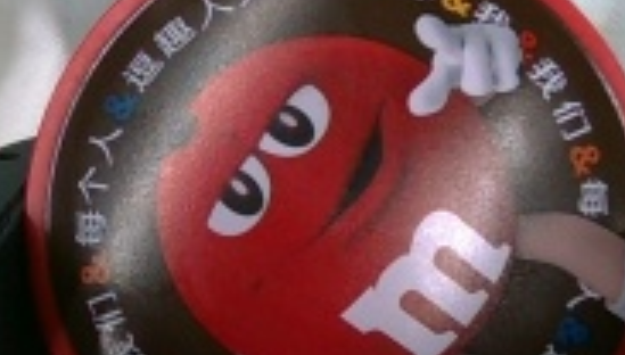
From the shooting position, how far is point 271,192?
6.7 centimetres

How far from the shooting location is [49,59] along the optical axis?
0.13m

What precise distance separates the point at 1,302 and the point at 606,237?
54mm

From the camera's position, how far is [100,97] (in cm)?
6.8

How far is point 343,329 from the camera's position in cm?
6.7

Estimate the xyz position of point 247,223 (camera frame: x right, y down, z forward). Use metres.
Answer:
(-0.006, 0.004, 0.067)

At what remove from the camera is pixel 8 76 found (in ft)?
0.43

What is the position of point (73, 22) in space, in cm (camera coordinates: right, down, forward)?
(-5.0, -3.3, 15.3)

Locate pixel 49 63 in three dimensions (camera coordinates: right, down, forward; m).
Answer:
(-0.046, -0.020, 0.128)

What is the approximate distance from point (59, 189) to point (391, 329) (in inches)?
1.30

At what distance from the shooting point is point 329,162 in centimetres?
6.7

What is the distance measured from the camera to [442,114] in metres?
0.07

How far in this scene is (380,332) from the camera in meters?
0.07

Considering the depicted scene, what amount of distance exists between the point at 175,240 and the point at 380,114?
0.072 feet

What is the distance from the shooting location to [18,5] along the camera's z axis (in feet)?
0.43
